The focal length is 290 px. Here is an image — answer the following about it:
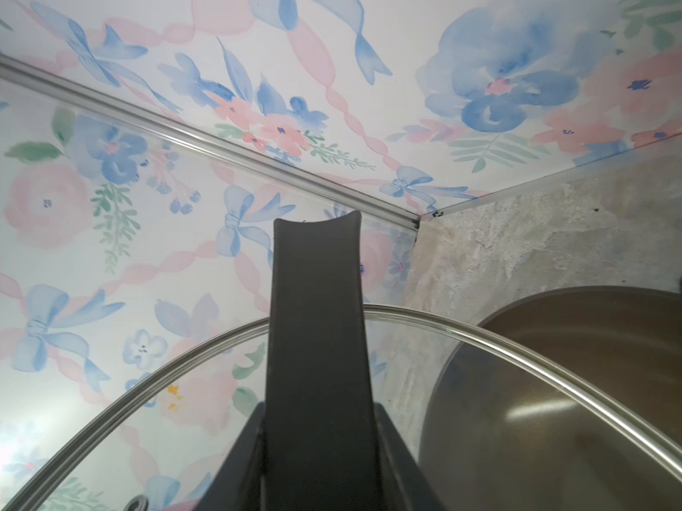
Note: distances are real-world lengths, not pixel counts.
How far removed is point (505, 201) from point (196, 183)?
57.8 cm

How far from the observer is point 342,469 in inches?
2.89

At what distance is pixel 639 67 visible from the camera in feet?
0.786

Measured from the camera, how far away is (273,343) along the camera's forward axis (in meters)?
0.092

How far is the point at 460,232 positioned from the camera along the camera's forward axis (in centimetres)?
52.1

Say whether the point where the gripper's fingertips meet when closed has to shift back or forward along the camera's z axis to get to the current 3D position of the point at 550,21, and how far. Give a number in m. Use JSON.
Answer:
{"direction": "forward", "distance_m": 0.129}

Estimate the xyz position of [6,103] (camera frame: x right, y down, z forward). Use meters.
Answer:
(-0.632, -0.269, 0.504)

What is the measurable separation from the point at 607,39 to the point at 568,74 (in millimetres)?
33

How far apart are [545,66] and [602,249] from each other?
6.79 inches

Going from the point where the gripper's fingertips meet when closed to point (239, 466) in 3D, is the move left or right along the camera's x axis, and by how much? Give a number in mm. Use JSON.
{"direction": "left", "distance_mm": 20}

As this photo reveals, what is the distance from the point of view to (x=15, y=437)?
18.37 inches

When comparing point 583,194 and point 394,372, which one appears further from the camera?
point 394,372

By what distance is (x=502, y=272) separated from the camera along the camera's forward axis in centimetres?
40.8

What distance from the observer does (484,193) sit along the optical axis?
0.491 m

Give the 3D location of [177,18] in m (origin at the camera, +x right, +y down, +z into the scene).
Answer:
(-0.183, -0.246, 0.309)

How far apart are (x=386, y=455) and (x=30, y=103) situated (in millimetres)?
817

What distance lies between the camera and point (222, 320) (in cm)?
58.9

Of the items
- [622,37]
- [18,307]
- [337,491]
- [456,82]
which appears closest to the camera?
[337,491]

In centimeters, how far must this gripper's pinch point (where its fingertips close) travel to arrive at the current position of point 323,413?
1.7

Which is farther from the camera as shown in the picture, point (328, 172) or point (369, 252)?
point (369, 252)

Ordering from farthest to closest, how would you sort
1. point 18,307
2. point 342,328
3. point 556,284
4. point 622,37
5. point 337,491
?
point 18,307 > point 556,284 > point 622,37 > point 342,328 > point 337,491

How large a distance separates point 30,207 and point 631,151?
900mm

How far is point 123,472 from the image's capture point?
1.666 feet

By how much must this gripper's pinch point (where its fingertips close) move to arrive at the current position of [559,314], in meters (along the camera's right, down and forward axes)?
(0.179, -0.007, 0.144)

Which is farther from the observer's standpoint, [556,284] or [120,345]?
[120,345]

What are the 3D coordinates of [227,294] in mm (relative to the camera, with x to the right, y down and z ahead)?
(-243, 78, 597)

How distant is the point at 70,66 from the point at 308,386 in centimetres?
65.8
